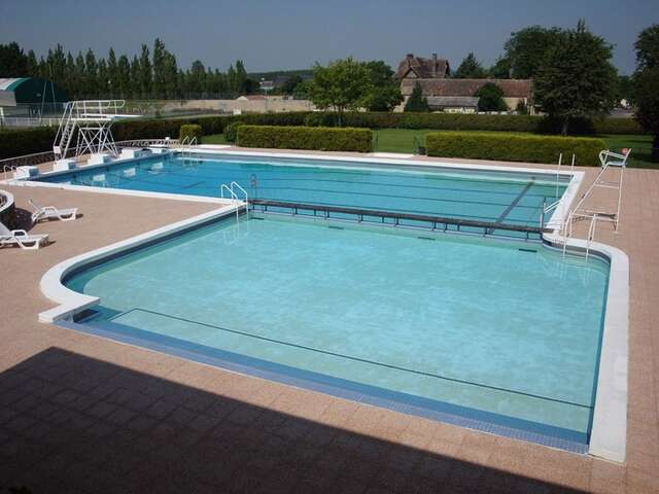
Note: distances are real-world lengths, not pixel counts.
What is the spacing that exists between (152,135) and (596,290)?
24.3 meters

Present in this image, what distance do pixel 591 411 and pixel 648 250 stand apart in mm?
5387

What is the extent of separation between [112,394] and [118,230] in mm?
6789

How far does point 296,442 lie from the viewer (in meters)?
4.40

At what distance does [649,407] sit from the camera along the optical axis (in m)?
4.95

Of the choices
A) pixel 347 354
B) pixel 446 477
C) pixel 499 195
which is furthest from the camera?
pixel 499 195

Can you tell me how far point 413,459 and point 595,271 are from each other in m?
6.83

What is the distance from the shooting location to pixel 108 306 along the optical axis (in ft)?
26.5

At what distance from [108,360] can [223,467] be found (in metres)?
2.40

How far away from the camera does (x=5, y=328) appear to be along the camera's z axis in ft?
21.5

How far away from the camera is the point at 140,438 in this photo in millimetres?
4445

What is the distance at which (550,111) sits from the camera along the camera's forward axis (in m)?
30.2

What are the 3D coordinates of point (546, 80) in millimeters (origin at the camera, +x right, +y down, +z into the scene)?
(11990, -9199, 29438)

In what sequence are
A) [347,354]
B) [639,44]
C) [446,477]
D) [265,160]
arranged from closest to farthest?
[446,477] → [347,354] → [265,160] → [639,44]

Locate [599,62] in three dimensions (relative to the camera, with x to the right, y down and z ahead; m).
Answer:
(14.29, -9.77, 28.14)

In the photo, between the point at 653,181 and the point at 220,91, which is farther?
the point at 220,91

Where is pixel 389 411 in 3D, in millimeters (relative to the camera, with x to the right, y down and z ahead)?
(558, 1520, 4926)

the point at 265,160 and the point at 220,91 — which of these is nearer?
the point at 265,160

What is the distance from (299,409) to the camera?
4.92 metres

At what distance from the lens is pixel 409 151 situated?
79.8 ft

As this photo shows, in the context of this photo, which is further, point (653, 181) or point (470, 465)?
point (653, 181)

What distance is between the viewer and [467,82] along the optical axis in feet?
206

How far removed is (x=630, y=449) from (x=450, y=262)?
19.4 feet
